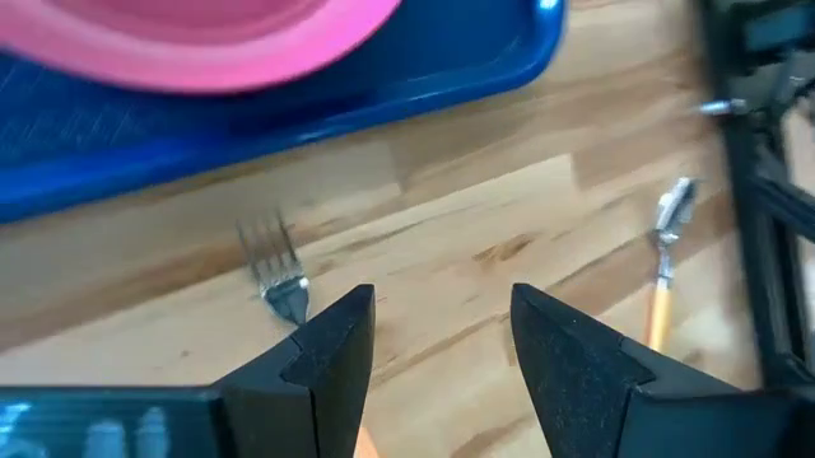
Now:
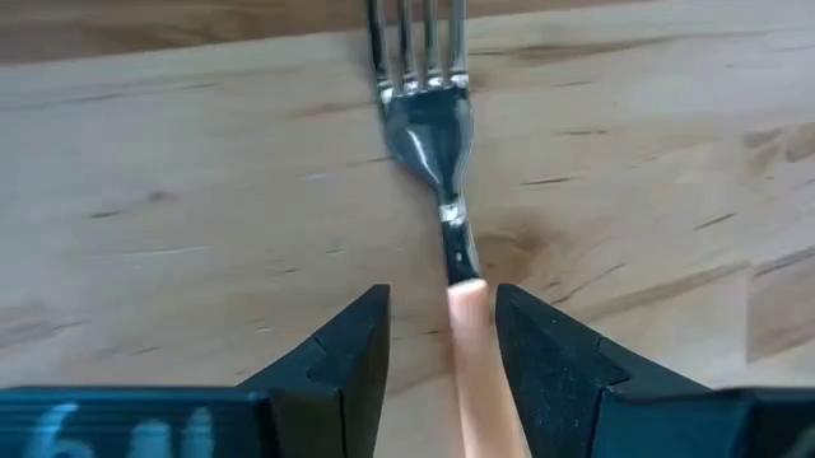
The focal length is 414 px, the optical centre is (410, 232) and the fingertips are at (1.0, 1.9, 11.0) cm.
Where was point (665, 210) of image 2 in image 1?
[441, 301]
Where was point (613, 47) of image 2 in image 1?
[392, 234]
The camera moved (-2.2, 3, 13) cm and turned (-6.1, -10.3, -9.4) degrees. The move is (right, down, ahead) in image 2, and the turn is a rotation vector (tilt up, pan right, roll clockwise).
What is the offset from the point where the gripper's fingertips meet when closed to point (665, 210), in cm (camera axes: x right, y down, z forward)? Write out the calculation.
Same point in image 1: (441, 301)
Lens distortion: small
With the camera's turn undone = (441, 301) rotated by (6.1, 10.3, 9.4) degrees = (508, 268)
Parallax in x = 508 - 665 = -157 px
Pixels from centre = 508 - 410 = 98 px
Depth = (focal length * move right - pixels from centre * move ahead) / parallax = (414 * (-2.2) - 98 * 13) / (-157) = (-910.8 - 1274) / (-157) = -2184.8 / (-157) = 13.9 cm
Right of the camera = (x - centre x) * depth / focal length = (665 - 410) * 13.9 / 414 = 8.6 cm
Down from the camera = (y - centre y) * depth / focal length = (210 - 232) * 13.9 / 414 = -0.7 cm
From the fingertips = (right, down, depth) - fingertips = (8.6, -0.7, 13.9) - (1.0, 1.9, 11.0) = (7.6, -2.6, 2.9) cm
Would the fingertips close on that exact spot? no
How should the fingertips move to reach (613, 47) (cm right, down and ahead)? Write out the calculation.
Same point in image 1: (392, 234)
Lens distortion: small
With the camera's turn undone = (392, 234) rotated by (6.1, 10.3, 9.4) degrees = (470, 193)
Parallax in y = 193 - 47 = 146 px
Pixels from centre = 193 - 232 = -39 px
Depth = (focal length * move down - pixels from centre * move ahead) / parallax = (414 * 3 - (-39) * 13) / 146 = (1242 - (-507)) / 146 = 1749 / 146 = 12.0 cm
Right of the camera = (x - centre x) * depth / focal length = (613 - 410) * 12.0 / 414 = 5.9 cm
Down from the camera = (y - centre y) * depth / focal length = (47 - 232) * 12.0 / 414 = -5.4 cm
From the fingertips = (right, down, depth) - fingertips = (5.9, -5.4, 12.0) - (1.0, 1.9, 11.0) = (4.9, -7.3, 1.0) cm
Would the fingertips close on that exact spot? no
